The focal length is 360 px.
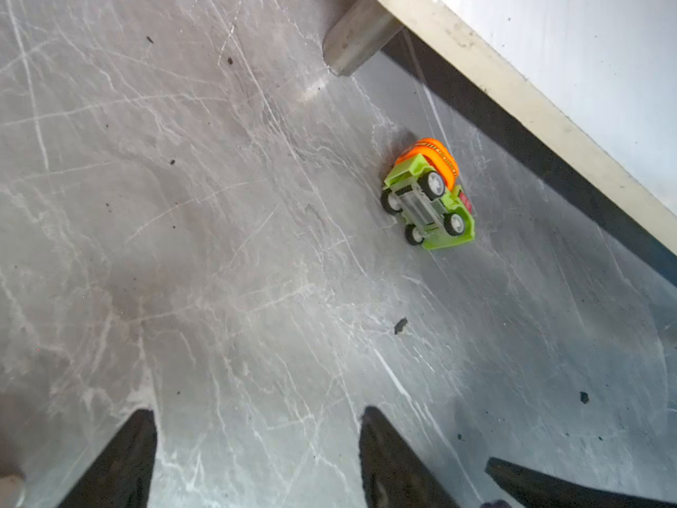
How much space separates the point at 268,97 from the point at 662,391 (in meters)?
0.383

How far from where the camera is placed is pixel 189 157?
0.143m

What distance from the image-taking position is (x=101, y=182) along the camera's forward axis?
12.1 centimetres

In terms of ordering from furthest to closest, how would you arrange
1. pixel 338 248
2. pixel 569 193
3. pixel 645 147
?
pixel 569 193, pixel 645 147, pixel 338 248

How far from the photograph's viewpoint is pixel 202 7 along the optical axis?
15.3 centimetres

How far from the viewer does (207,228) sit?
14.5 centimetres

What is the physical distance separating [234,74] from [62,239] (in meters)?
0.103

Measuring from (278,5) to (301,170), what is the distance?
3.38 inches

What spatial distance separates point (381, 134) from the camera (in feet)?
0.698

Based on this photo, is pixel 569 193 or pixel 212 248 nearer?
pixel 212 248

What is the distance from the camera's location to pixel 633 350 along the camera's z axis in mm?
344

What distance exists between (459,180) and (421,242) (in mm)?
57

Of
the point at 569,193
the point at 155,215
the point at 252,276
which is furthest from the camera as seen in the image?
the point at 569,193

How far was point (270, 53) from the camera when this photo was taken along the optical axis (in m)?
0.174

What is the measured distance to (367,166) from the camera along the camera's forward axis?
0.668 feet

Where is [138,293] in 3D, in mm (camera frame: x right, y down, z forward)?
(-77, 15, 126)

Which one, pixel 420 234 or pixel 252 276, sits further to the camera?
pixel 420 234

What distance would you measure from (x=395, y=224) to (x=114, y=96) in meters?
0.153

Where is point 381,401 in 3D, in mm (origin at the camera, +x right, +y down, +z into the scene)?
(18, 67, 191)

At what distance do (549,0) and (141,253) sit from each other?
0.227 meters

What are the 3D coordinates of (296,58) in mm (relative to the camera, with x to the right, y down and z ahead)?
(-23, -97, 183)

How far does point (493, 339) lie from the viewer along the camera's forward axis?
24.7 cm

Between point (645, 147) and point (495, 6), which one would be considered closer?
point (495, 6)
